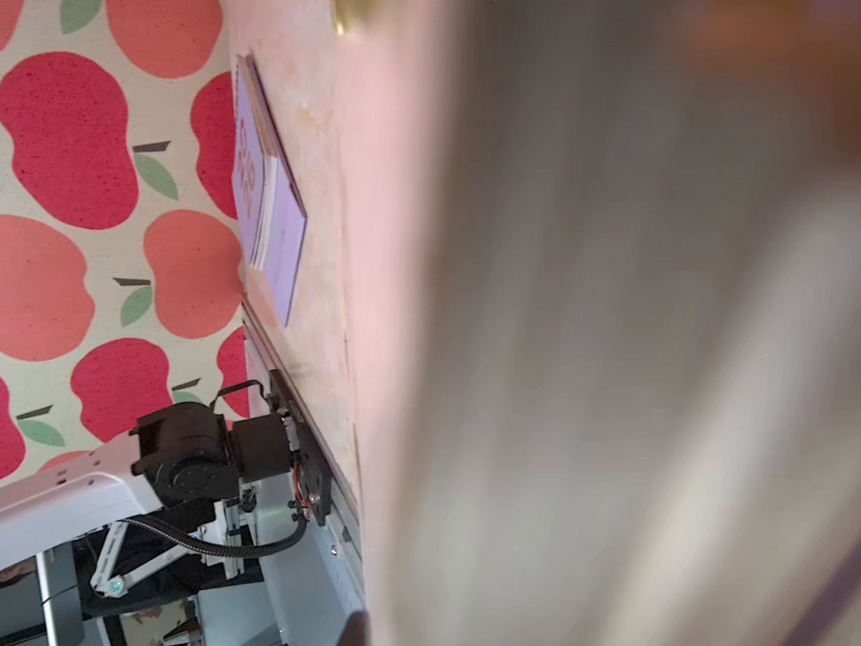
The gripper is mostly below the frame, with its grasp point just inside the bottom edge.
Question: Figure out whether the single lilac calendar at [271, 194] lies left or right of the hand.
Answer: left

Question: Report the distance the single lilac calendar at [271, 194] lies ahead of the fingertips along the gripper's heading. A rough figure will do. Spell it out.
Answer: forty-two centimetres

